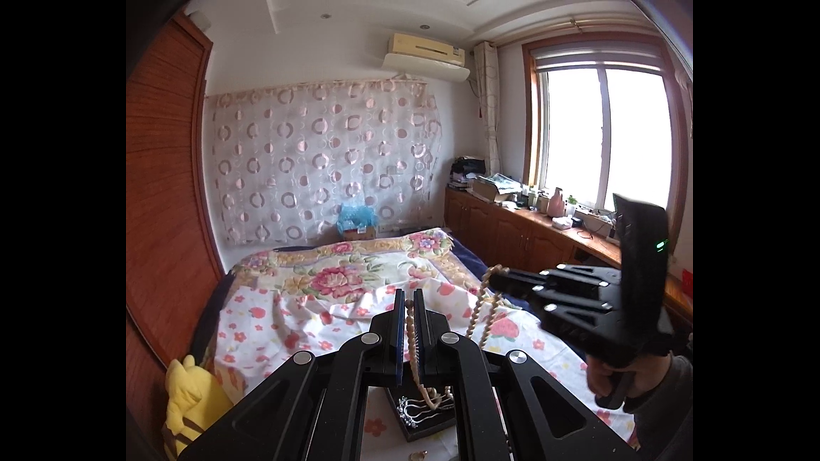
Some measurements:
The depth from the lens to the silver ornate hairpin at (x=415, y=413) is 0.27 m.
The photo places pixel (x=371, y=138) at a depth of 1.84 m.
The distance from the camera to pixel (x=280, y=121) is 1.44 m.
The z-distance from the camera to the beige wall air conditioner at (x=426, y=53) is 1.51 m.
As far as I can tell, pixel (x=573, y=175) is 1.41 m from the camera.
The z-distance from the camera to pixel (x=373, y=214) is 2.09 m.
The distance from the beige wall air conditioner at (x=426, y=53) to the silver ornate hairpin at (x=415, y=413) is 2.43 m.
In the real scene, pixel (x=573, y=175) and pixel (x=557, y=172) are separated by 0.18 m, point to point.
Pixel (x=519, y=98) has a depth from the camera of 1.55 m.
